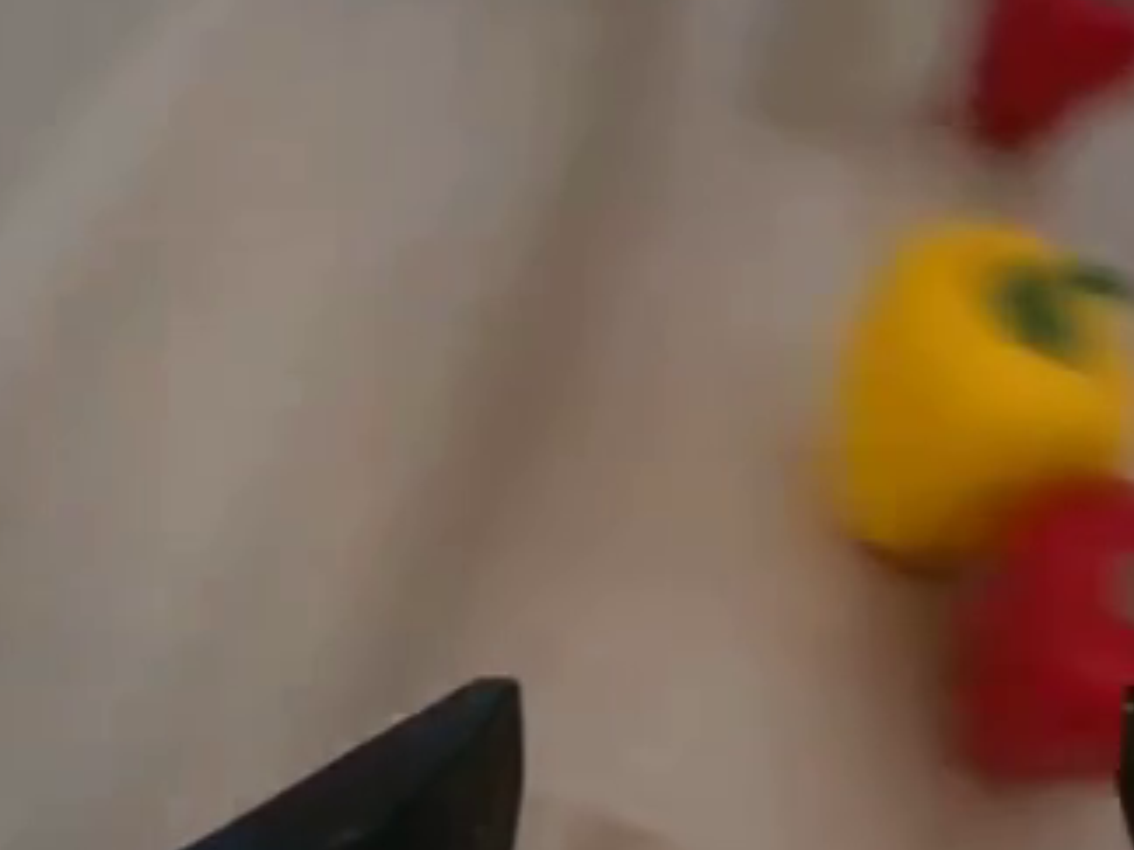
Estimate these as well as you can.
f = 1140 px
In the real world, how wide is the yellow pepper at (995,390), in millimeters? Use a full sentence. In reality, the yellow pepper at (995,390) is 69mm wide.
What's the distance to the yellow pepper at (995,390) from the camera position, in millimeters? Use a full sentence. The distance between the lens and the yellow pepper at (995,390) is 249mm.
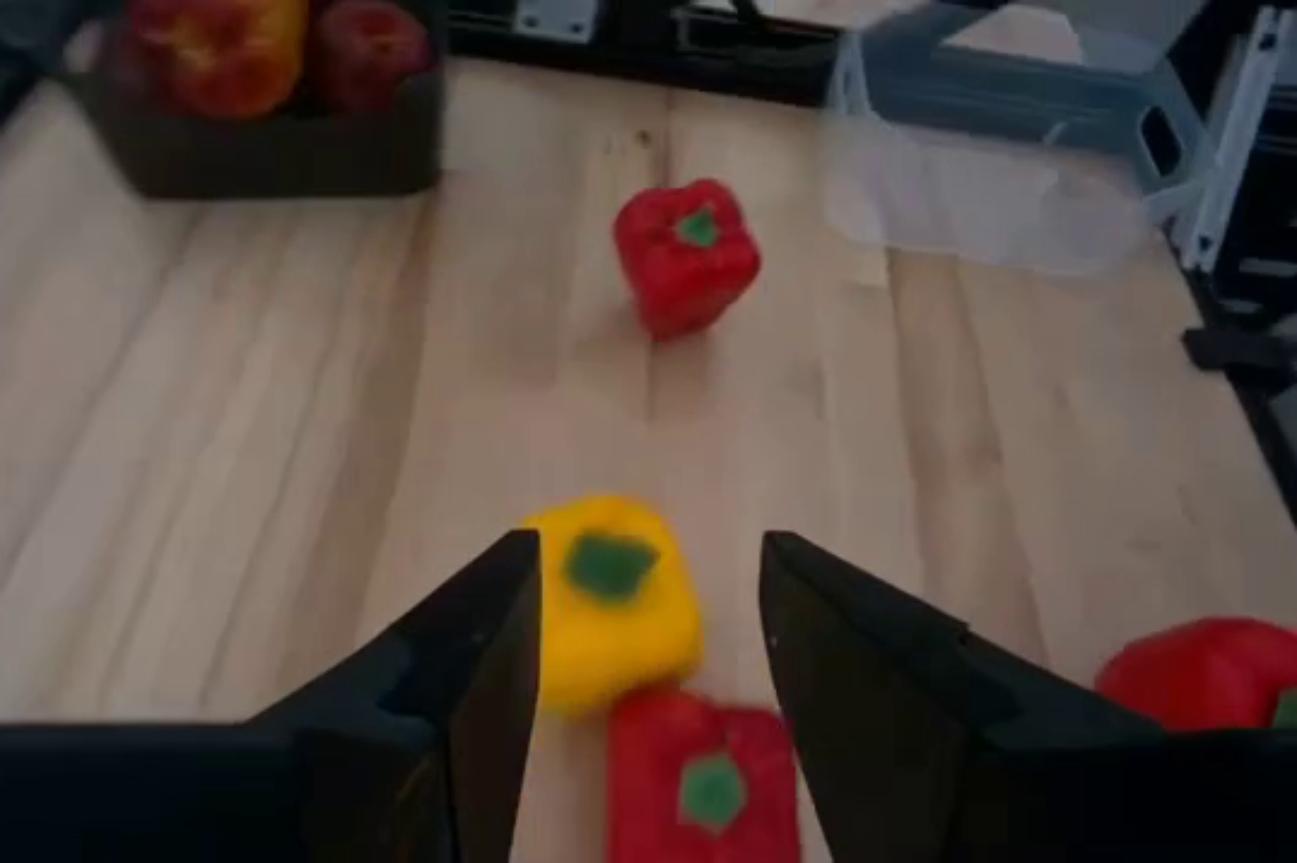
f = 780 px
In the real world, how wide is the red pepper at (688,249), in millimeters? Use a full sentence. In reality, the red pepper at (688,249) is 59mm wide.
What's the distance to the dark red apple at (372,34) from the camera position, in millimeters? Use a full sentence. The distance between the lens and the dark red apple at (372,34) is 388mm.
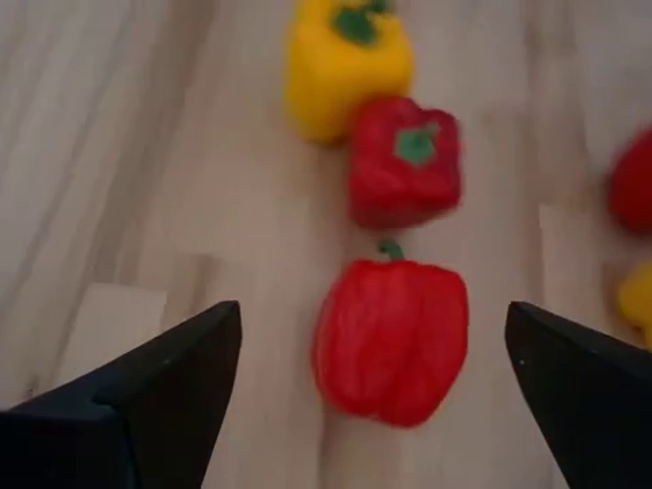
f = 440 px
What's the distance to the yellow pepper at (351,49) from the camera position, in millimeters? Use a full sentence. The distance between the lens and the yellow pepper at (351,49) is 226mm.
